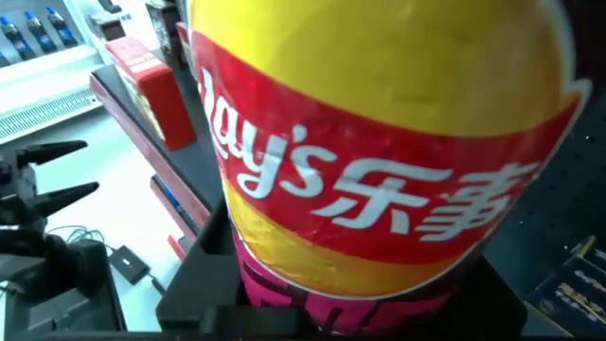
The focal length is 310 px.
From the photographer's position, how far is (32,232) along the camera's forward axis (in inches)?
16.64

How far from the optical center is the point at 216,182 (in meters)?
0.537

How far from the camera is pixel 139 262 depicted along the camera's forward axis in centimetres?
165.9

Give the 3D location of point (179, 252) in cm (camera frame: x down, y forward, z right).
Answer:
(43.1, 162.2, -63.9)

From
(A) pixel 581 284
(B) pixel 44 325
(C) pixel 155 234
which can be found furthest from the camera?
(C) pixel 155 234

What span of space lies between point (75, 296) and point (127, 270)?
1.294 m

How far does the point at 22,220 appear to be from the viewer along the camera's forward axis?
398 mm

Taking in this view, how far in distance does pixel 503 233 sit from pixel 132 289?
1.706 m

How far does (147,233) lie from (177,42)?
1371mm

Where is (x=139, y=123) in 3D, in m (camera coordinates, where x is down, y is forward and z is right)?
(-0.098, 0.649, -0.340)

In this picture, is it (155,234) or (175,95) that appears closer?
(175,95)

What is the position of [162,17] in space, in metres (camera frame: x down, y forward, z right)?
(-0.351, 0.708, -0.319)

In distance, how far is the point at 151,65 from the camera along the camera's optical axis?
50.4cm

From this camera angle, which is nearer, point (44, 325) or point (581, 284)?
point (581, 284)

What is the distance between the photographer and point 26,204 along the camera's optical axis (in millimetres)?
391

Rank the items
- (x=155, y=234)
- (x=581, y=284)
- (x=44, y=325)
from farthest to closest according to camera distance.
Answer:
(x=155, y=234), (x=44, y=325), (x=581, y=284)

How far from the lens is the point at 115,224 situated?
1854 millimetres

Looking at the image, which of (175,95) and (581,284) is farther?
(175,95)

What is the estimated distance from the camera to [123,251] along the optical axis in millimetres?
1718

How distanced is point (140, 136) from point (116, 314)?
0.330 m

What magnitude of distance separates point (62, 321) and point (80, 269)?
0.266ft

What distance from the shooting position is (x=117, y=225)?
6.056ft

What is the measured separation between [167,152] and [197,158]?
2.53 inches
